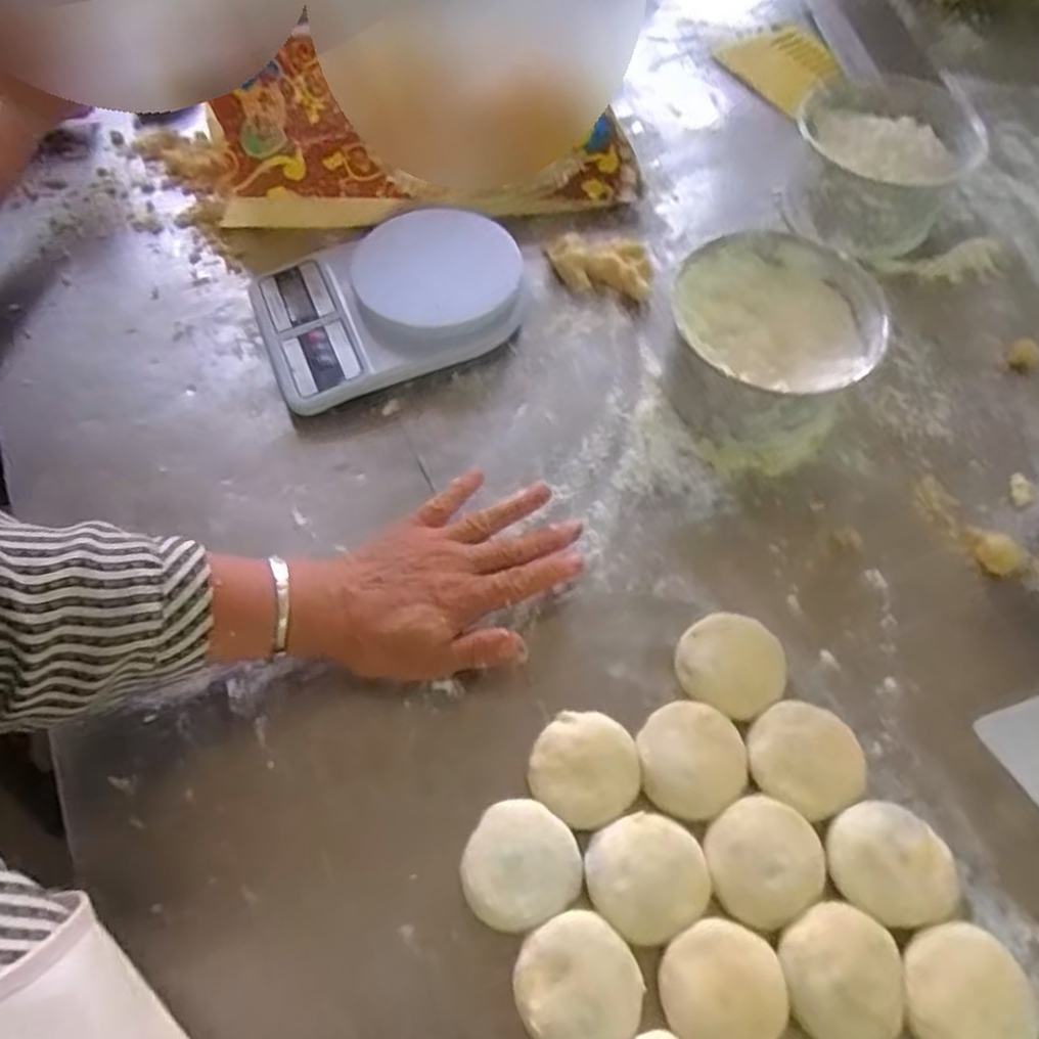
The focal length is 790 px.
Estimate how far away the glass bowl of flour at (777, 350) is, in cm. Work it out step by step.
Edge pixels: (774, 229), (774, 473)
Actual size ≈ 18.6 cm
Apparent size = 473 - 229 = 244 px
Depth = focal length * actual size / apparent size = 790 * 18.6 / 244 = 60.2 cm
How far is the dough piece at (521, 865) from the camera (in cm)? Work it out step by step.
Edge pixels: (521, 798), (521, 933)
Actual size ≈ 7.7 cm
Apparent size = 933 - 798 = 135 px
Depth = focal length * actual size / apparent size = 790 * 7.7 / 135 = 45.1 cm
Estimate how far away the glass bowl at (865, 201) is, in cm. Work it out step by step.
Edge pixels: (795, 162), (983, 162)
Actual size ≈ 16.9 cm
Apparent size = 983 - 795 = 188 px
Depth = focal length * actual size / apparent size = 790 * 16.9 / 188 = 71.0 cm
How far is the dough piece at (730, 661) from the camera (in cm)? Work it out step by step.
Edge pixels: (674, 667), (787, 667)
Actual size ≈ 7.4 cm
Apparent size = 787 - 674 = 113 px
Depth = focal length * actual size / apparent size = 790 * 7.4 / 113 = 51.7 cm
